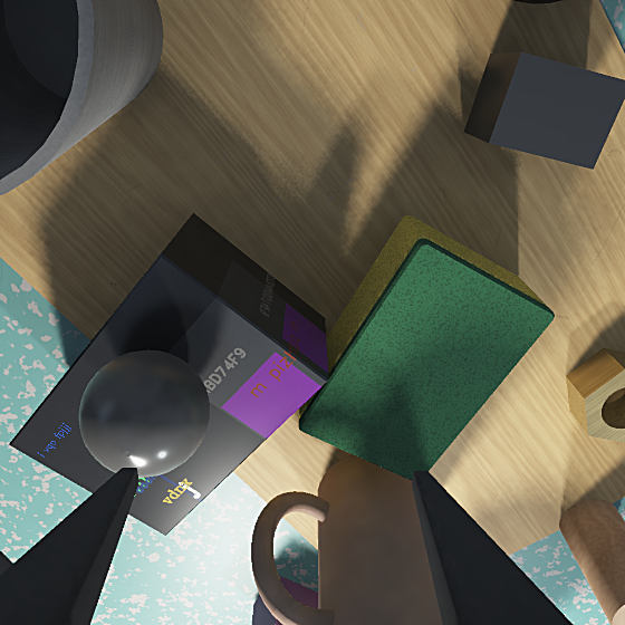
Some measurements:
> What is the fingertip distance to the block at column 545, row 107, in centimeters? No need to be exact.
15 centimetres.
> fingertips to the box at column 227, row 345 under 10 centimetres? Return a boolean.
True
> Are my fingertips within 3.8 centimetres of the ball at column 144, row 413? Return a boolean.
False
